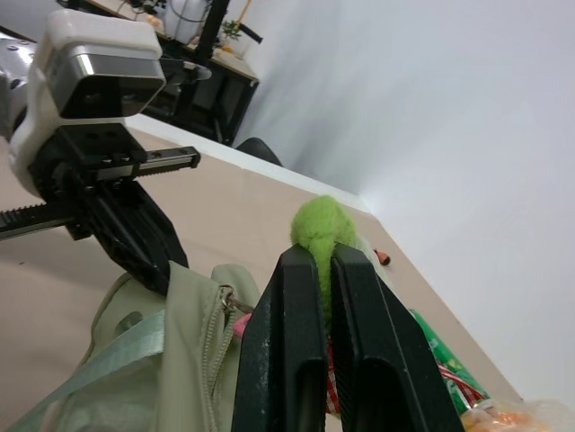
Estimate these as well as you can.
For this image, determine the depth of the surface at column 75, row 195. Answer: 18.3 cm.
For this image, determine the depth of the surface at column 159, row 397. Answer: 12.5 cm.
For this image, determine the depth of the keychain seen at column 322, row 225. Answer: 9.0 cm.
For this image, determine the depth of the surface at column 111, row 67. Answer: 14.8 cm.
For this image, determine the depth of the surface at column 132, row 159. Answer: 18.3 cm.
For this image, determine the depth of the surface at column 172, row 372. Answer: 12.9 cm.
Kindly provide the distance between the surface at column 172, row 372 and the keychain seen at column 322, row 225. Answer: 8.4 cm.
